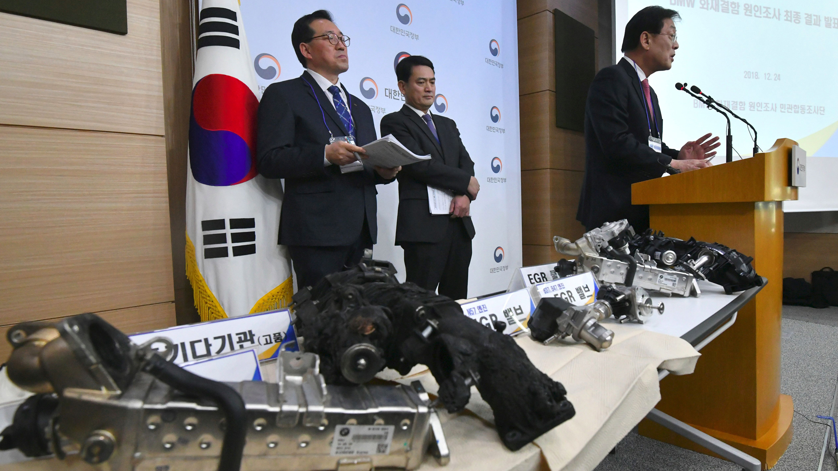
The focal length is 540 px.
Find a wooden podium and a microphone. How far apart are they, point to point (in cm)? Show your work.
Wooden podium: pixel (755, 332), depth ≈ 175.6 cm
Microphone: pixel (712, 107), depth ≈ 230.1 cm
Offset in the image plane ≈ 87.6 cm
Depth offset = 230.1 − 175.6 = 54.5 cm
Total distance = √(offset in the image plane² + depth offset²) = √(87.6² + 54.5²) = 103.2 cm
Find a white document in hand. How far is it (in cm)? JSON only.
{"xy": [390, 153], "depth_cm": 185.7}
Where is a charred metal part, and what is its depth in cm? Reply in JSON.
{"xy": [430, 345], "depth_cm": 88.3}
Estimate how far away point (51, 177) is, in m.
1.711
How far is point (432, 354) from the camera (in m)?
0.888
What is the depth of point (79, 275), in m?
1.760
